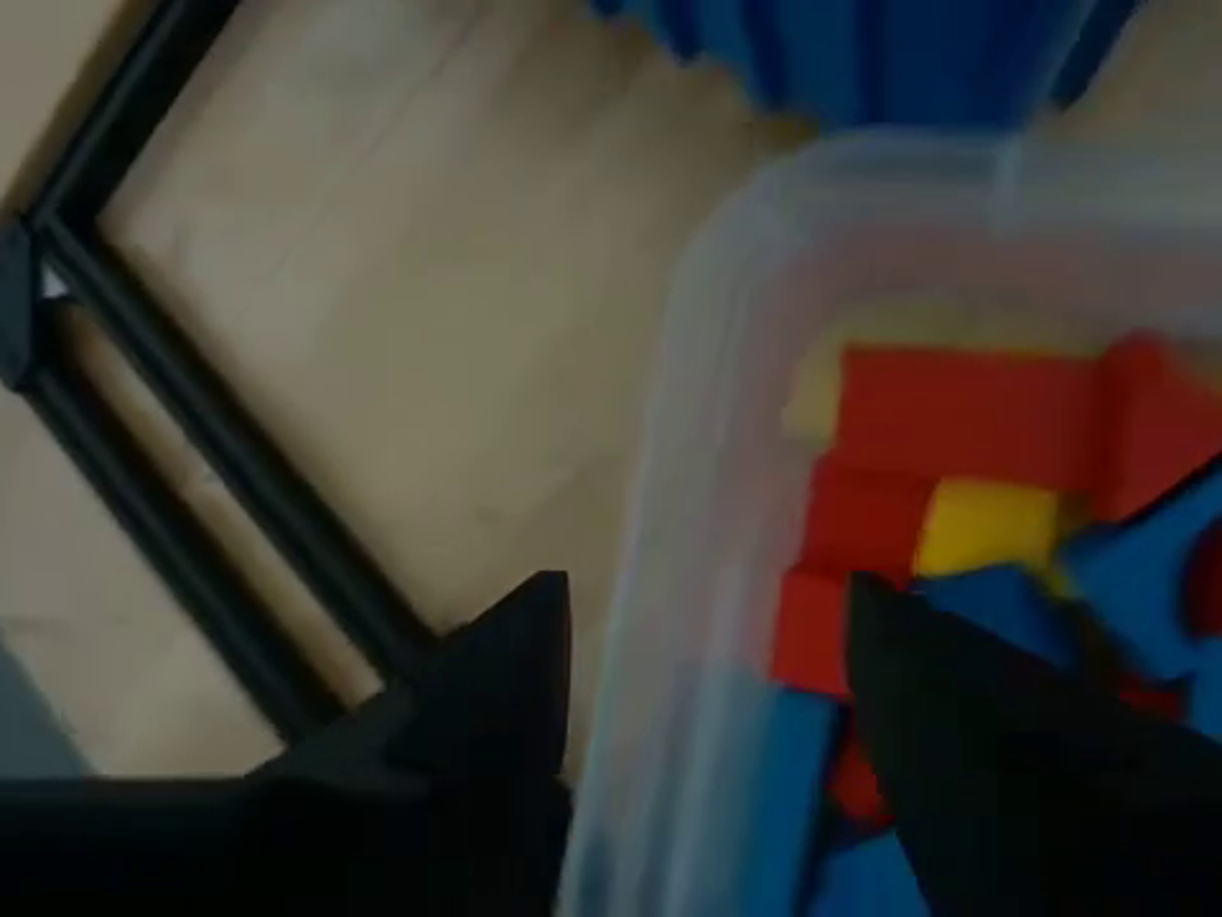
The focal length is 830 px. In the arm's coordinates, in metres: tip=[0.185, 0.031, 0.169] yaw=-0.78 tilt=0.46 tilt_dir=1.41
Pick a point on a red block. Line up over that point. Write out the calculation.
Red block: at (950, 411)
Going straight down, the gripper lands at: (790, 552)
Error right in the image ~ 0.038 m
Error up in the image ~ 0.033 m
Image right, in the arm's axes = (cos(yaw), sin(yaw)) = (cos(-0.78), sin(-0.78)) = (0.711, -0.703)
Image up, in the arm's axes = (-sin(yaw), cos(yaw)) = (0.703, 0.711)
Move = error right * image right + error up * image up = 0.038 * (0.711, -0.703) + 0.033 * (0.703, 0.711) = (0.050, -0.003) m
Target = tip + move = (0.185, 0.031) + (0.050, -0.003) = (0.235, 0.028) m
Length of the move = sqrt(0.050**2 + (-0.003)**2) = 0.050 m
Lined up already (within 0.02 m)? 0.050 >= 0.02, so no
